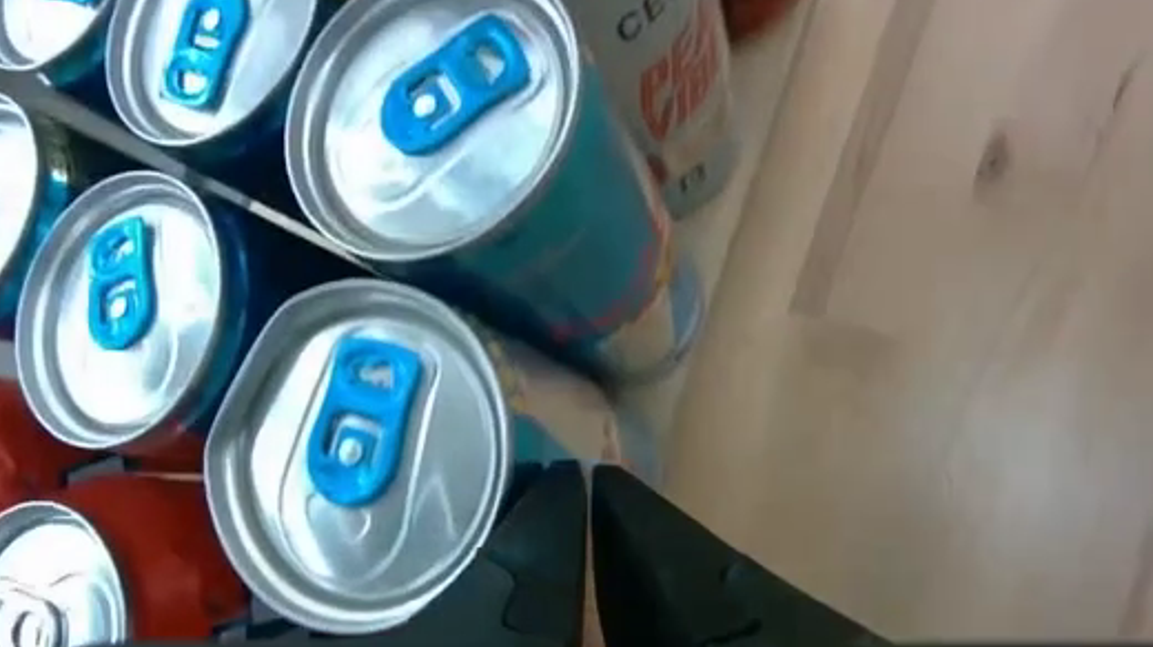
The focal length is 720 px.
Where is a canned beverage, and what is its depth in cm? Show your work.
Position in the image: (473, 176)
Edges: (358, 254), (618, 126)
Size in pixels = √((618 - 358)² + (254 - 126)²) = 290 px
Real size ≈ 4.7 cm
Distance = focal length × real size / size in pixels = 720 × 4.7 / 290 = 11.7 cm
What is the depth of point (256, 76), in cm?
12.6
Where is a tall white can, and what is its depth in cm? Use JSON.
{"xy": [644, 5], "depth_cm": 13.4}
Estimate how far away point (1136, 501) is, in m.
0.214
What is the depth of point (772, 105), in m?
0.227
